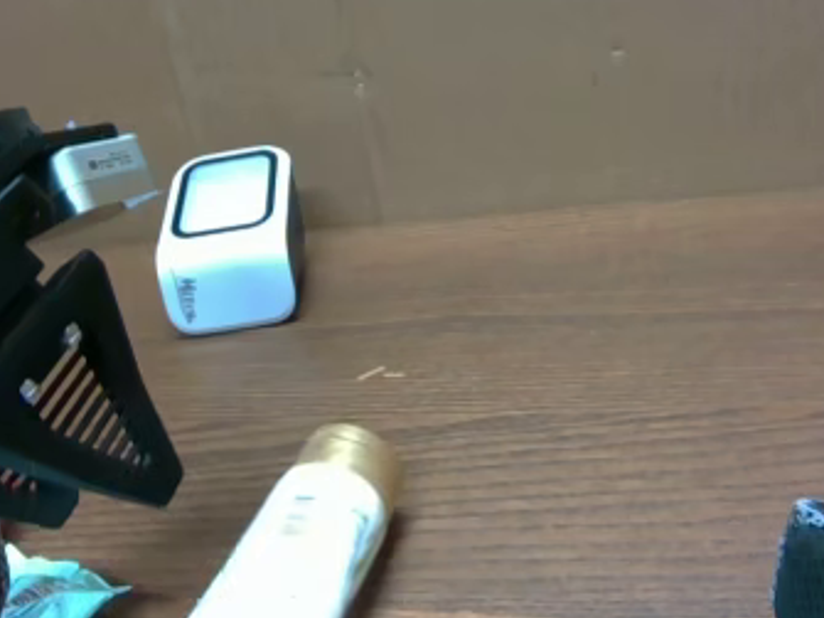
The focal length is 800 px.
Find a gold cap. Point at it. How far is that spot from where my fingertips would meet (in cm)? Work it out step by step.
Where the fingertips would meet: pixel (384, 543), depth ≈ 9.5 cm
Gold cap: pixel (340, 446), depth ≈ 33.9 cm
Forward = object depth - fingertip depth = 33.9 - 9.5 = 24.4 cm
Right of the fingertips ≈ -1.9 cm
Down from the fingertips ≈ 4.9 cm
Distance = √(forward² + right² + down²) = √(24.4² + (-1.9)² + 4.9²) = 25.0 cm
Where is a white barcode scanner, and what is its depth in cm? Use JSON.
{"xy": [232, 240], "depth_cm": 52.3}
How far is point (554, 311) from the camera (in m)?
0.487
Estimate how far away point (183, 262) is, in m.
0.521
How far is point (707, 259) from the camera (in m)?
0.508
